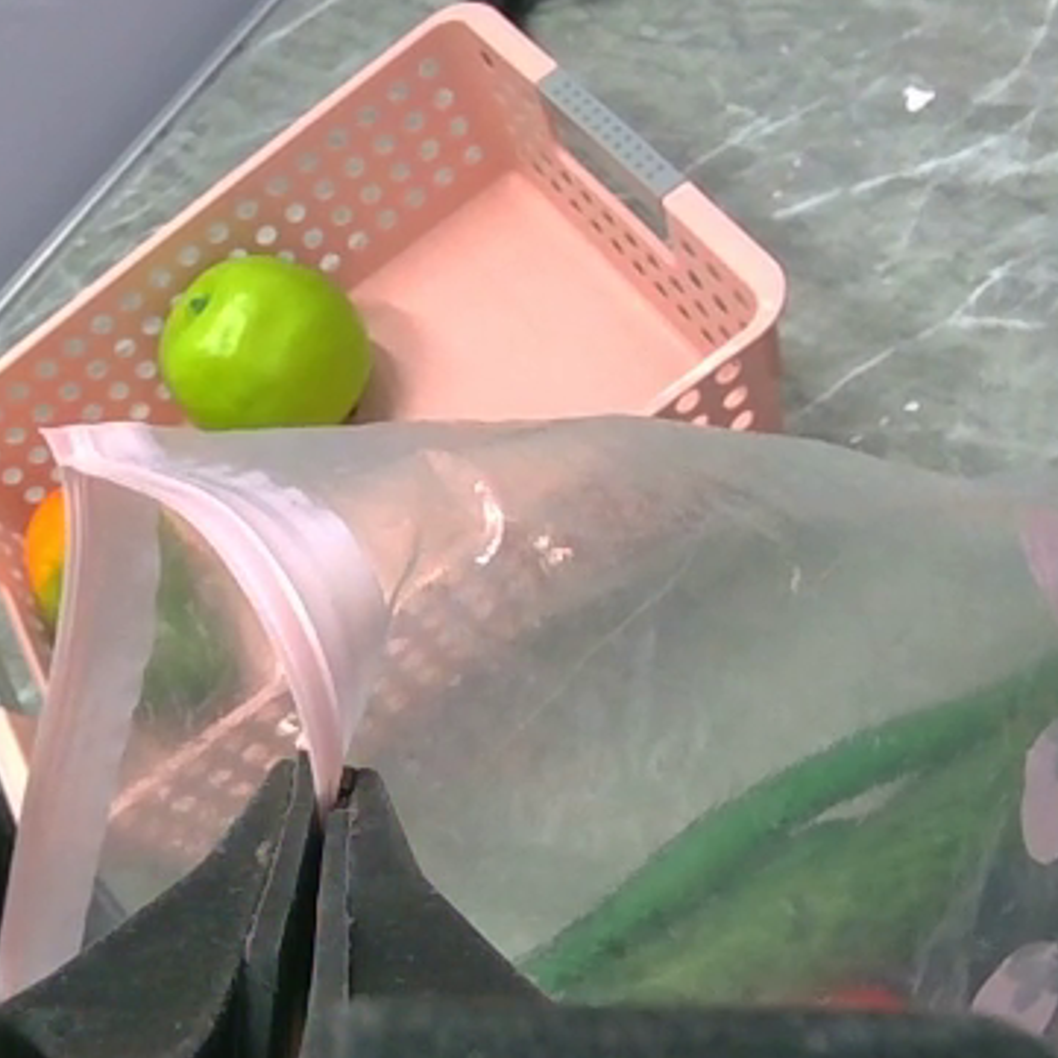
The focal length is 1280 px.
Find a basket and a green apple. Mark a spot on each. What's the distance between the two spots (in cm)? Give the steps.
Basket: pixel (564, 288), depth ≈ 51.0 cm
Green apple: pixel (262, 332), depth ≈ 47.7 cm
Difference across the image ≈ 12.1 cm
Depth difference = 51.0 - 47.7 = 3.3 cm
Distance = √(difference across the image² + depth difference²) = √(12.1² + 3.3²) = 12.5 cm
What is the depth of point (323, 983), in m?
0.084
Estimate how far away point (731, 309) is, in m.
0.408
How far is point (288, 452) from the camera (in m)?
0.161
